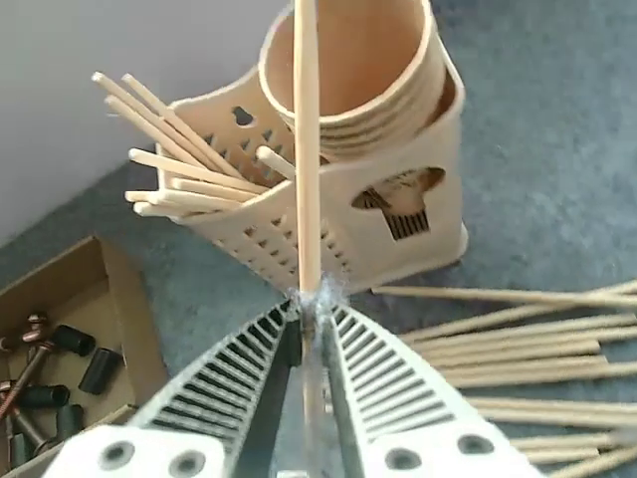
Tell me the distance from the viewpoint to the basket at (418, 229). In inches, please. Leave out the unit.
10.9

Tell me the distance from the viewpoint to the spot at pixel (254, 48). In inches, please. Leave out the unit.
17.7

Tell me the distance from the viewpoint to the spot at pixel (563, 448). In inches, please. Leave out the unit.
10.3

